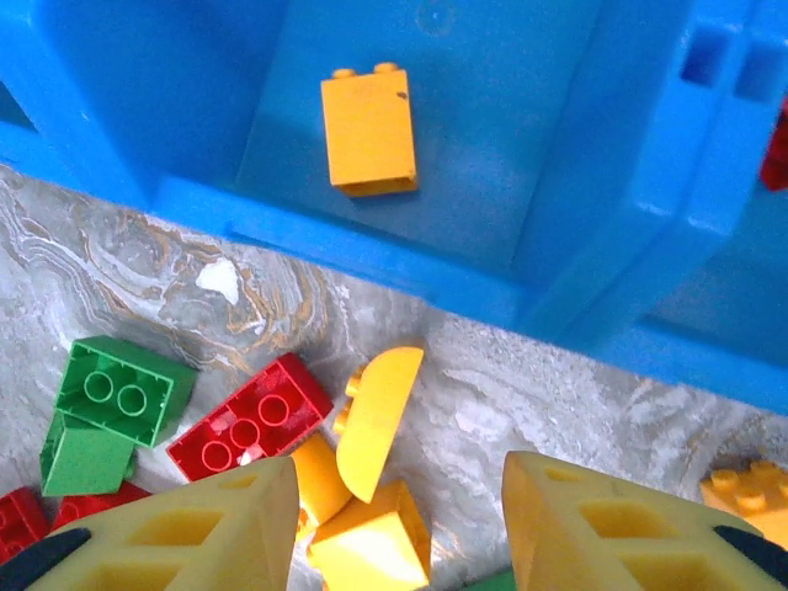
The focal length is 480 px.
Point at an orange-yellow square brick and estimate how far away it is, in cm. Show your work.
Position in the image: (365, 107)
Opposite edges: (327, 134), (411, 126)
Apparent size = sqrt((411 - 327)**2 + (134 - 126)**2) = 84 px
Actual size ~ 3.1 cm
Distance from the camera = focal length * actual size / apparent size = 480 * 3.1 / 84 = 17.7 cm
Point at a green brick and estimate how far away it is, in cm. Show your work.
Position in the image: (124, 388)
Opposite edges: (68, 366), (181, 413)
Apparent size = sqrt((181 - 68)**2 + (413 - 366)**2) = 122 px
Actual size ~ 5.1 cm
Distance from the camera = focal length * actual size / apparent size = 480 * 5.1 / 122 = 20.1 cm
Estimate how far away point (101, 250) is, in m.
0.224
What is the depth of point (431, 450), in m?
0.214
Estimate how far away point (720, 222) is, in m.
0.093
